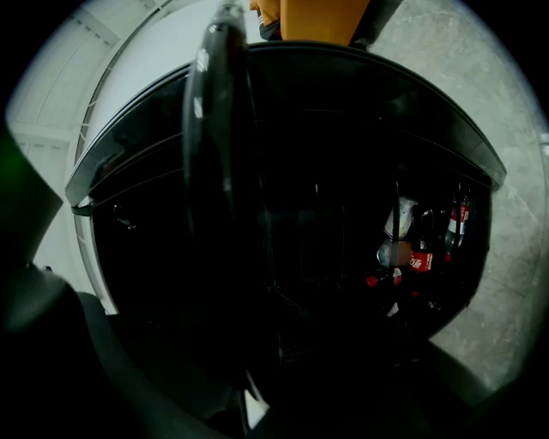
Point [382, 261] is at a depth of 290 mm.
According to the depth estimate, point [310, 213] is 379 mm from the camera.
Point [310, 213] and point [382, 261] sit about 248 mm from each other.
